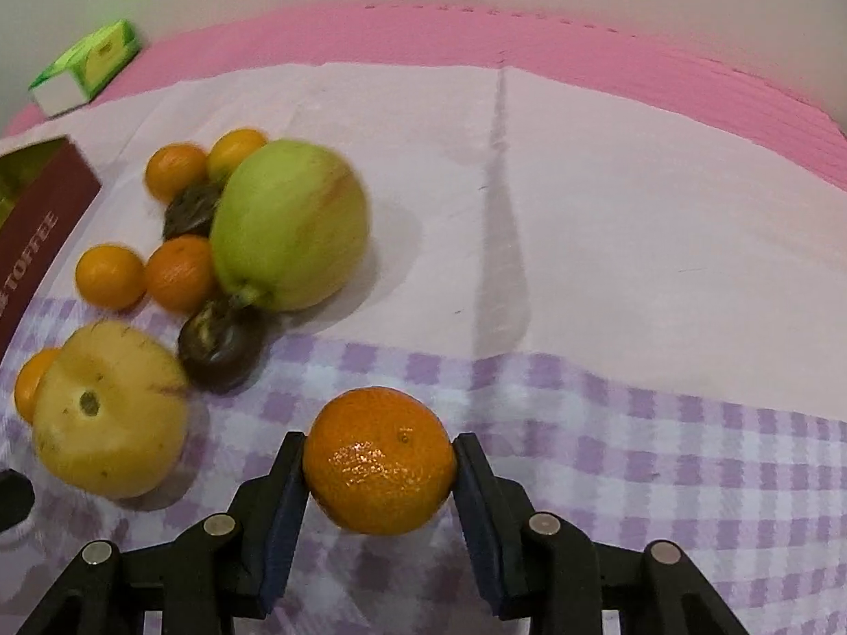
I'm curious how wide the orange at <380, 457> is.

0.039 m

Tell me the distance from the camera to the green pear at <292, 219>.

0.136 m

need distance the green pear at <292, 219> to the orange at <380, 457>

0.084 m

